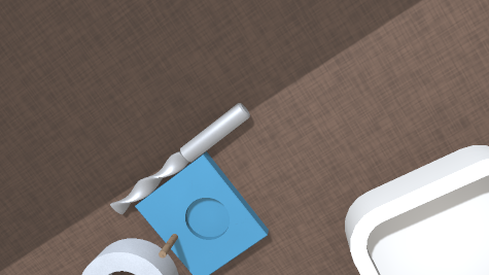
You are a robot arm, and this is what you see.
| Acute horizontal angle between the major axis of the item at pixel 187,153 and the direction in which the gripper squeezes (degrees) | 38 |
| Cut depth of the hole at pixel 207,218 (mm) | 4 |
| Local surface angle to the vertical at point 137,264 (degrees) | 90 |
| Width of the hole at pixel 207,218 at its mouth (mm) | 27 |
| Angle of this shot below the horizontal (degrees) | 77 |
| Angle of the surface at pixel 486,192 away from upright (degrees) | 90 |
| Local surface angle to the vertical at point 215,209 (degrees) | 90 |
